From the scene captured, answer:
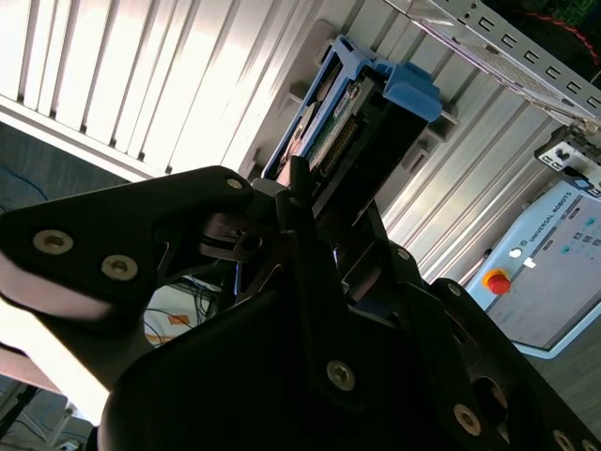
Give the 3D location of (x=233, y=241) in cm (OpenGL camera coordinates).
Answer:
(-2.0, -0.6, -11.4)

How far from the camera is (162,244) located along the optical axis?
0.310ft

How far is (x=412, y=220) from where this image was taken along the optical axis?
21.31 inches

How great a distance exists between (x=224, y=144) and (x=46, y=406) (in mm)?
2388

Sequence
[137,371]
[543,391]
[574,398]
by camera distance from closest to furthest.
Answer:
[137,371], [543,391], [574,398]

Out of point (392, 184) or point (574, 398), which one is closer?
point (392, 184)

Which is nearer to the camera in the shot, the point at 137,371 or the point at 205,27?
the point at 137,371

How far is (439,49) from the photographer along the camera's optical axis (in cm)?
42.3

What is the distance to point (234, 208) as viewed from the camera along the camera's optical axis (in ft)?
0.356

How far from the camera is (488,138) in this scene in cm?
47.6

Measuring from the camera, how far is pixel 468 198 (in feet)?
1.708

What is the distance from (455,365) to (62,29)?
53.0 cm

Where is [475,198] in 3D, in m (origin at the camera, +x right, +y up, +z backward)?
(0.248, 0.035, -0.520)

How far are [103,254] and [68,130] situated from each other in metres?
0.510

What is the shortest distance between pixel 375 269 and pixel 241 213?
4.7 cm

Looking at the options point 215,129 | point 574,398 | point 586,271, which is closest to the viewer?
point 215,129

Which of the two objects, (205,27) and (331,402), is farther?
(205,27)

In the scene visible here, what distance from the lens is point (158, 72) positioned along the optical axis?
44.8 cm

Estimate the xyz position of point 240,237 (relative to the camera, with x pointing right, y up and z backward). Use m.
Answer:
(-0.018, -0.004, -0.114)

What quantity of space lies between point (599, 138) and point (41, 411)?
275.8 centimetres

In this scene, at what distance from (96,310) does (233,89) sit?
0.430 m

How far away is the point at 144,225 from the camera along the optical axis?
83mm

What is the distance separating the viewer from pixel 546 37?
27.3cm
